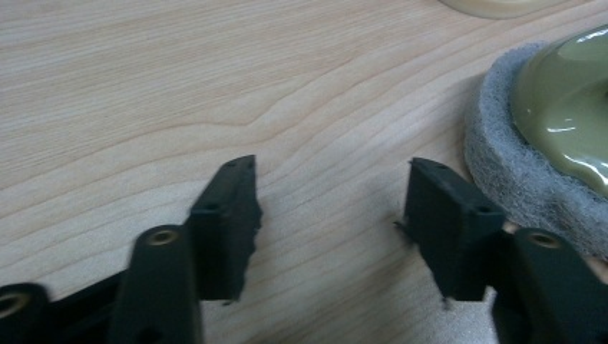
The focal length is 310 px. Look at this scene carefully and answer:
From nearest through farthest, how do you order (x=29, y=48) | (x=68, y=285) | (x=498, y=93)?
(x=68, y=285)
(x=498, y=93)
(x=29, y=48)

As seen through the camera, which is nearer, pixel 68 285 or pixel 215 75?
pixel 68 285

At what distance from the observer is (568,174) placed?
10.5cm

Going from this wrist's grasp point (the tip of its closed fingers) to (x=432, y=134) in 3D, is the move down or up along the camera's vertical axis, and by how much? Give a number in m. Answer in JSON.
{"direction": "up", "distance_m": 0.023}

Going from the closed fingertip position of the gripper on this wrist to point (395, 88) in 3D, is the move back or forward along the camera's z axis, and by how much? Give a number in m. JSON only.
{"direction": "forward", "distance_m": 0.025}

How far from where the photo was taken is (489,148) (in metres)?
0.112

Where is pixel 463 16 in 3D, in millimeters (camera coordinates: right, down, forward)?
(85, -83, 164)

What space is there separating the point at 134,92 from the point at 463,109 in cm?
14.4

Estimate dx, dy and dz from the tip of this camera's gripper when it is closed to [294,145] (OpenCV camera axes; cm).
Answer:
(-1.3, -1.8, 1.0)

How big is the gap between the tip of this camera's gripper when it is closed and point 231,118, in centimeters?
5.3

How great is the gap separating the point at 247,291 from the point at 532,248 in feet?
0.250

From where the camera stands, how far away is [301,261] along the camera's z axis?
10.2cm

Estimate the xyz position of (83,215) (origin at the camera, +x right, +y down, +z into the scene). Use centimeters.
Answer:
(-7.8, 1.5, 10.9)

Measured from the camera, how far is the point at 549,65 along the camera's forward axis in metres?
0.112

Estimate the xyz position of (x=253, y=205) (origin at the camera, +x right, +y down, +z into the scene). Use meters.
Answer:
(-0.014, 0.009, 0.087)

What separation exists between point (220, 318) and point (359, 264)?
4.6 centimetres

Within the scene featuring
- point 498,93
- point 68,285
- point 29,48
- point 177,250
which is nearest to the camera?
point 177,250

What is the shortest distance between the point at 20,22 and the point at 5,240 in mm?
121

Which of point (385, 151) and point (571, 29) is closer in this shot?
point (385, 151)

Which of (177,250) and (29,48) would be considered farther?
(29,48)

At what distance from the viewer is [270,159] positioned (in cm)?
12.1

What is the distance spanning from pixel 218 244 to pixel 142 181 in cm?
6.5

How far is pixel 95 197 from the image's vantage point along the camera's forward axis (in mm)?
112

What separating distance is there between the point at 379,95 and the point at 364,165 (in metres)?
0.037

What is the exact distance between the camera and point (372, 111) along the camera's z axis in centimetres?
13.3

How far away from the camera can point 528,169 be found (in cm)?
10.7

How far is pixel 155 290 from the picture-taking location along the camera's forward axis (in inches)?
2.09
